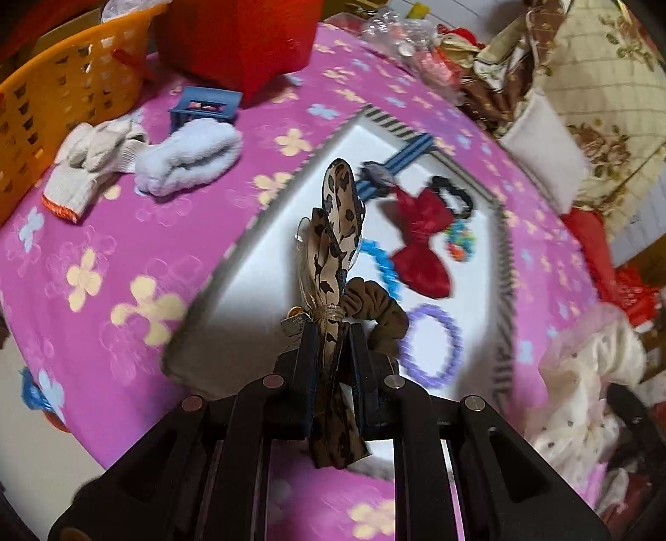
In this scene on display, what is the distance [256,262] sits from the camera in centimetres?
17.4

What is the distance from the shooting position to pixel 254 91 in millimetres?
228

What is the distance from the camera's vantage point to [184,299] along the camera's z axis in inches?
5.75

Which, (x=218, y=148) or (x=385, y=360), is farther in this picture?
(x=218, y=148)

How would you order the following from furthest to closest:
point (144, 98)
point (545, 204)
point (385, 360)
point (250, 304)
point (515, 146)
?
point (515, 146), point (545, 204), point (144, 98), point (250, 304), point (385, 360)

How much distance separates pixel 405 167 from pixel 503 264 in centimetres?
16.2

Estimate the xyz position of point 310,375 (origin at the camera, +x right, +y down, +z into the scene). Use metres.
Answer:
(-0.007, 0.034, 0.081)

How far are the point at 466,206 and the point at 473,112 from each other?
66.7cm

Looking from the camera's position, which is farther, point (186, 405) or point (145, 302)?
point (145, 302)

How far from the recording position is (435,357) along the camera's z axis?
0.643 feet

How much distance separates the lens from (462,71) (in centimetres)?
64.5

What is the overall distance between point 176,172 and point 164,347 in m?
0.118

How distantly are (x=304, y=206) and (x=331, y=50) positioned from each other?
44.5 centimetres

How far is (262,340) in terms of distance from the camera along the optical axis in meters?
0.154

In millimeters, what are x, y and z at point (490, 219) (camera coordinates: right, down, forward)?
(219, -70, 316)

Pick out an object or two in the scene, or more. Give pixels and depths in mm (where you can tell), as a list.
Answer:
- white tray (266,264): 177 mm
- red bow (420,242): 223 mm
- pink flowered cover (99,247)
- pale blue fluffy sock (189,157): 156 mm
- blue bead bracelet (382,264)
- small multicoloured band (461,240)

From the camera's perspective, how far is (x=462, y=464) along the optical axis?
5.0 centimetres

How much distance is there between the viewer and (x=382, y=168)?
245 millimetres
